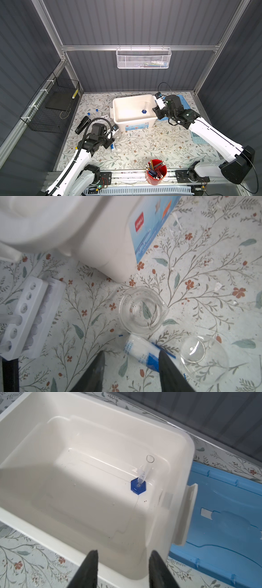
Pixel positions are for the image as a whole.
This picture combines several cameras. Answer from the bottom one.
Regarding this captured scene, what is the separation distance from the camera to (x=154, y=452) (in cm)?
30.9

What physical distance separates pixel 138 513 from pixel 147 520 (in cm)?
2.7

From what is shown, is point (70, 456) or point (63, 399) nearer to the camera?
point (63, 399)

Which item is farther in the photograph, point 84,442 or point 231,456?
point 231,456

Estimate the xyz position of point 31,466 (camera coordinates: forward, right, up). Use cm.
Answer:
(32.8, -22.6, 5.0)

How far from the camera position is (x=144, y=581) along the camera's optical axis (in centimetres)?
17.7

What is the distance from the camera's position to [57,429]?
345 millimetres

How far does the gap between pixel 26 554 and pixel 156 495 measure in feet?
1.03

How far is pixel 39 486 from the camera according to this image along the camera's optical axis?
36.9 centimetres

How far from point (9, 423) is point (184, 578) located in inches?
17.35

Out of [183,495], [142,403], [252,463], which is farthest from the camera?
[142,403]

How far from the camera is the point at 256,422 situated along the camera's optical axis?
40.0cm

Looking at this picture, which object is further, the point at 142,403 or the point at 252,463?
the point at 142,403

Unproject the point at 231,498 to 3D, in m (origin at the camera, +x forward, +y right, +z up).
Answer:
(0.404, 0.260, -0.019)

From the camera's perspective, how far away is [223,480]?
42.4 cm

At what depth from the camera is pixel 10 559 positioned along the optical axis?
0.32m

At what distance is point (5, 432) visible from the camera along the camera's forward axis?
24.7 cm

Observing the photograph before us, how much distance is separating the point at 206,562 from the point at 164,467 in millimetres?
210

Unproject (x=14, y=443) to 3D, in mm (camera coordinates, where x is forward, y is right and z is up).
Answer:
(271, -224, 83)

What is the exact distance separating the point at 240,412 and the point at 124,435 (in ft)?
1.10

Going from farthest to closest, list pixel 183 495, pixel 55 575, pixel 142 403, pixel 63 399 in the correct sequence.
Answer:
pixel 142 403 > pixel 55 575 > pixel 63 399 > pixel 183 495

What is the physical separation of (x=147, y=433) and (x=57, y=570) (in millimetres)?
318

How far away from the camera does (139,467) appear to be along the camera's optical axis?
14.54 inches
